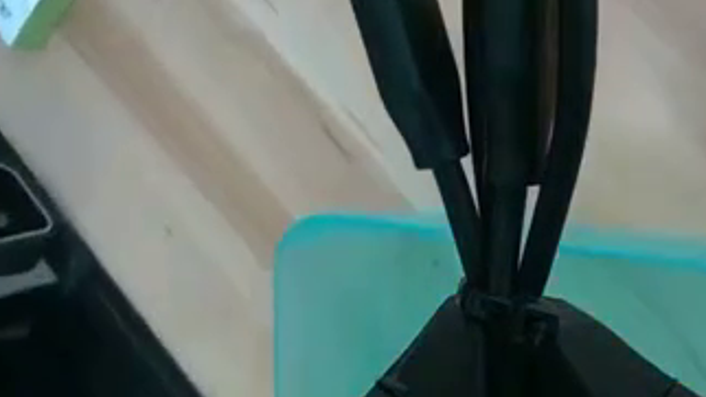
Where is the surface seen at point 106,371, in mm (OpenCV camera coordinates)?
(-117, 84, 361)

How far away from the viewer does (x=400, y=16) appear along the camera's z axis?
0.302ft

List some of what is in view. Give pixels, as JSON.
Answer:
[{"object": "black cable", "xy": [509, 40]}]

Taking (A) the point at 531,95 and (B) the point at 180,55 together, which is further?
(B) the point at 180,55

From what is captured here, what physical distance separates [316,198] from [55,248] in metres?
0.140

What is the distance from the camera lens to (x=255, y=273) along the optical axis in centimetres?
31.6

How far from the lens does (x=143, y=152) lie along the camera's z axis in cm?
33.7

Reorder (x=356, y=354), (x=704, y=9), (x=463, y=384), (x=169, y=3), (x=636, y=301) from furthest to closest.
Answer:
(x=169, y=3) > (x=356, y=354) > (x=636, y=301) > (x=704, y=9) > (x=463, y=384)

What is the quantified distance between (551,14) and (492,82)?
0.037ft

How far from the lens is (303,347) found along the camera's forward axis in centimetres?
30.8

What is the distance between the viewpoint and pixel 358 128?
283mm

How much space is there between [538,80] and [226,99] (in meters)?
0.237

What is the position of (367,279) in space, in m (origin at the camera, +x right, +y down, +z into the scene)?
(0.007, 0.033, 0.289)

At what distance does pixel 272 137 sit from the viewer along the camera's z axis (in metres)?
0.302

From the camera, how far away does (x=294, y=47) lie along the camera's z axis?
29.2 centimetres

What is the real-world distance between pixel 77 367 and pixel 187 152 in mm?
129

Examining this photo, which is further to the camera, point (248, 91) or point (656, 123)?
point (248, 91)

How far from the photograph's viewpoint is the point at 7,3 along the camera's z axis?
1.127ft
